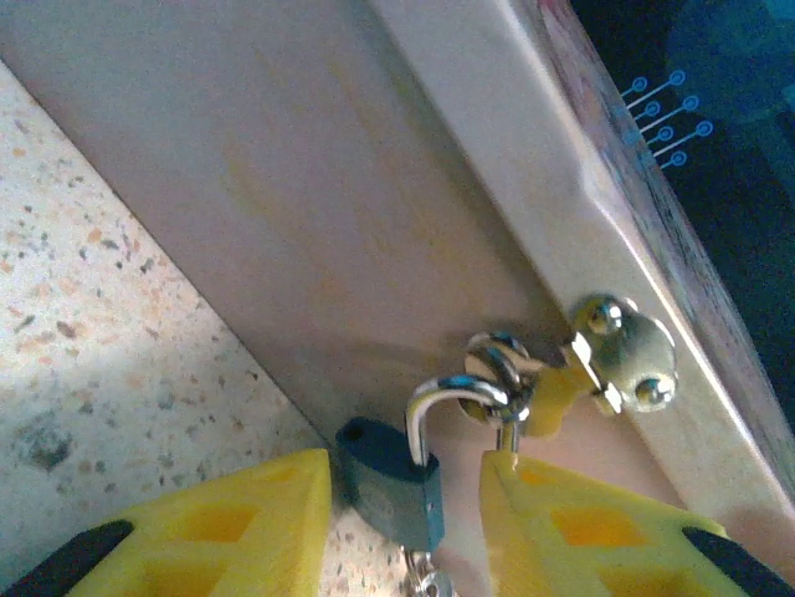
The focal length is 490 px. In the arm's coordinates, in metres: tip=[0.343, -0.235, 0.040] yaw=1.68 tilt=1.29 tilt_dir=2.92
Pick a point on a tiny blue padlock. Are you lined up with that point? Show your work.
Tiny blue padlock: pixel (395, 494)
Going straight down, the gripper lands at: (385, 481)
Error right in the picture ≈ 0.006 m
Error up in the picture ≈ -0.001 m
Picture right, in the arm's axes = (cos(yaw), sin(yaw)) = (cos(1.68), sin(1.68)) = (-0.109, 0.994)
Picture up, in the arm's axes = (-sin(yaw), cos(yaw)) = (-0.994, -0.109)
Move = error right × picture right + error up × picture up = 0.006 × (-0.109, 0.994) + (-0.001) × (-0.994, -0.109) = (0.000, 0.006) m
Goal = tip + move = (0.343, -0.235) + (0.000, 0.006) = (0.343, -0.229) m
Distance to move = √(0.000² + 0.006²) = 0.006 m
Lined up (within 0.02 m)? 0.006 < 0.02, so yes
